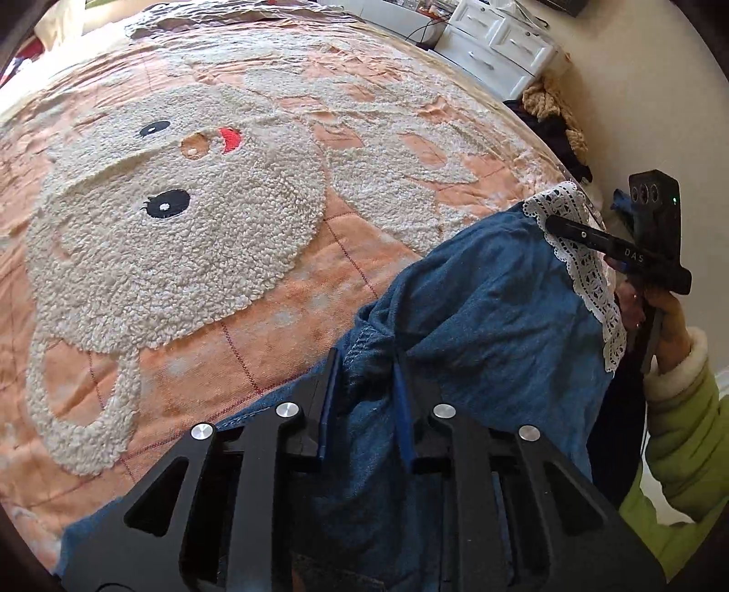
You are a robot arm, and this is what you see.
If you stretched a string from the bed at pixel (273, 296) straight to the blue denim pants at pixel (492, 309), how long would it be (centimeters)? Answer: 12.3
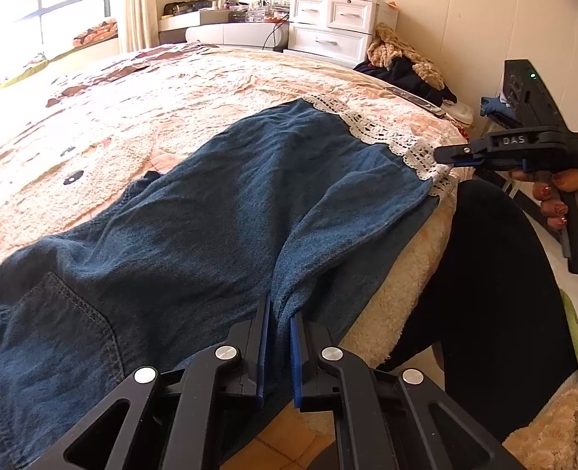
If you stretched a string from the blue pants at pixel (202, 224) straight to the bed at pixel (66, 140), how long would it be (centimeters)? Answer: 39.5
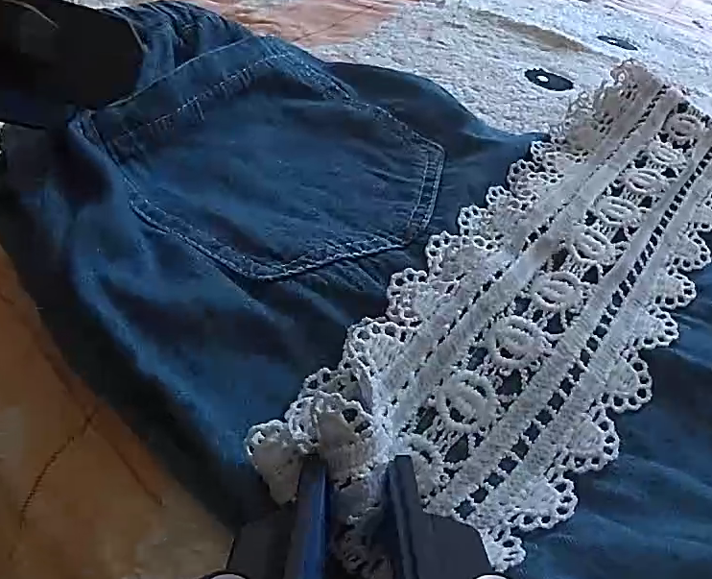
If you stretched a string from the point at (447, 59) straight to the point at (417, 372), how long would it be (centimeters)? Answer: 24.2
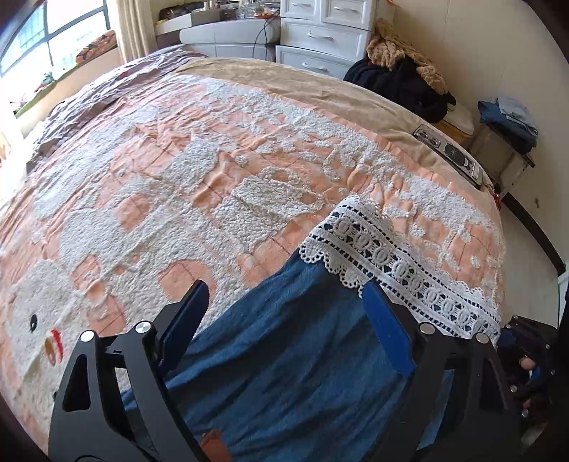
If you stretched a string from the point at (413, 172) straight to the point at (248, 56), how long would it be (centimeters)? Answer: 141.1
